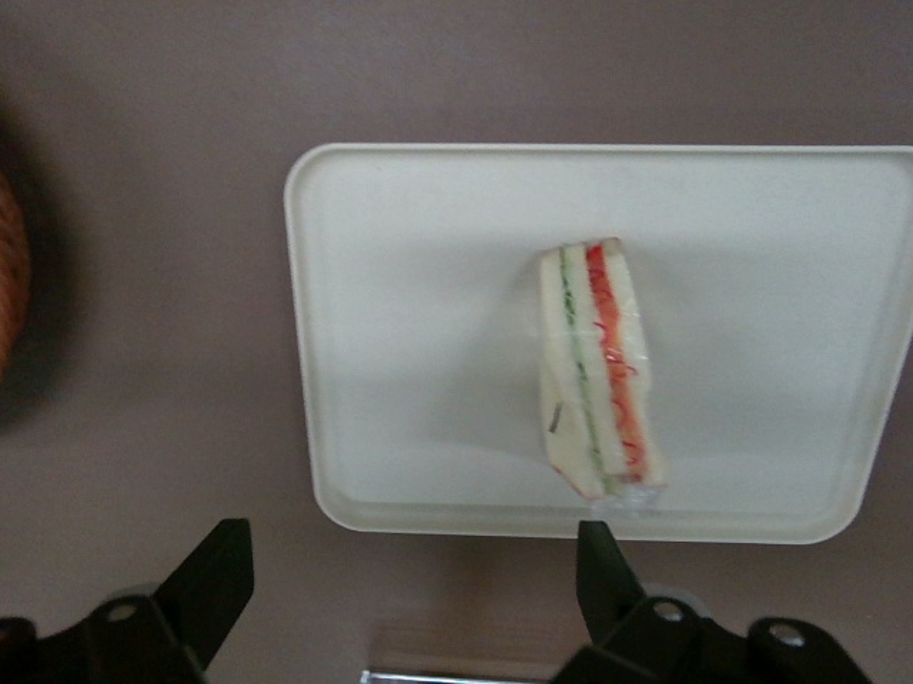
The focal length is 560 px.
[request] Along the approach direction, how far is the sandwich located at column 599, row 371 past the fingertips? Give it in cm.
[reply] Estimated 13.0cm.
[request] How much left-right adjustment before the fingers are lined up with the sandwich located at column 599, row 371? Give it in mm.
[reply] From here, 86mm right.
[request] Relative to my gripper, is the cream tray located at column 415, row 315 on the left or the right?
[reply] From what I can see, left.
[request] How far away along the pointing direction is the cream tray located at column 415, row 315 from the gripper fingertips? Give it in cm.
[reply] Still 20.2cm.
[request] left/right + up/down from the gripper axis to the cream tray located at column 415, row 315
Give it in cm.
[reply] Move the gripper 1.5cm left and 4.1cm up.
